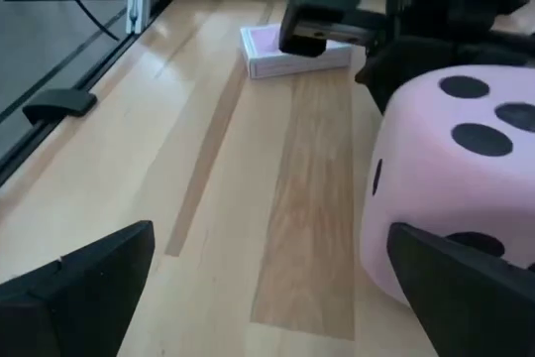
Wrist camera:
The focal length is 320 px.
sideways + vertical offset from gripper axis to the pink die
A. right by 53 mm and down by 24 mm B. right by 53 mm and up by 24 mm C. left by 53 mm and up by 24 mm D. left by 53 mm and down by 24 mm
B. right by 53 mm and up by 24 mm

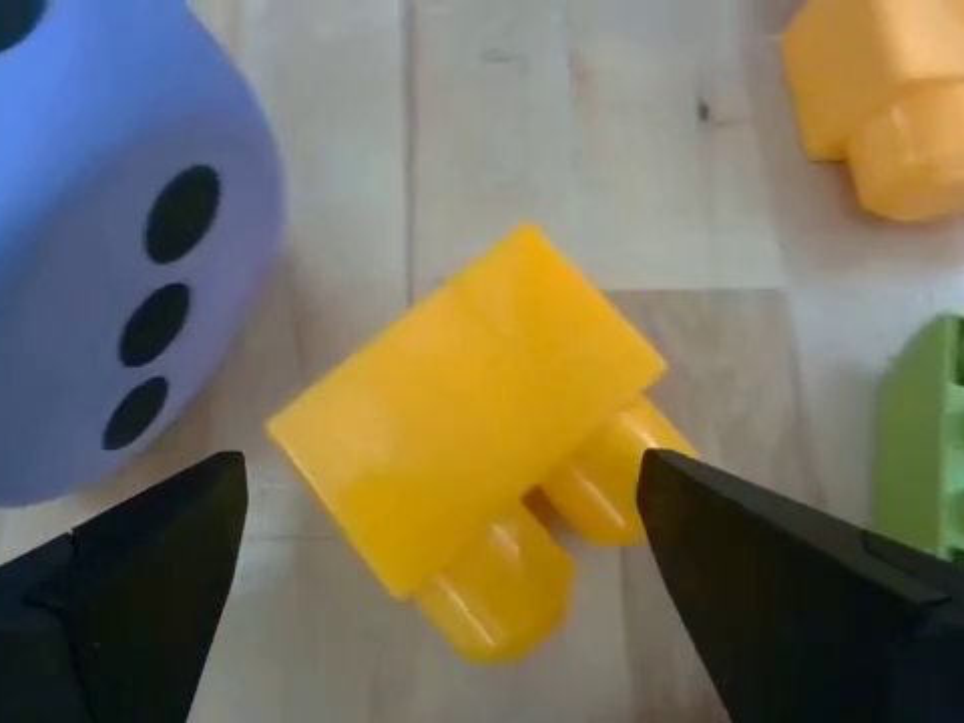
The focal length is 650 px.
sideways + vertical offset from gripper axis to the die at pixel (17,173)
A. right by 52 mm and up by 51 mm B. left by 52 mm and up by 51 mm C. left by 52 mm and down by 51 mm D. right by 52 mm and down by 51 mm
B. left by 52 mm and up by 51 mm

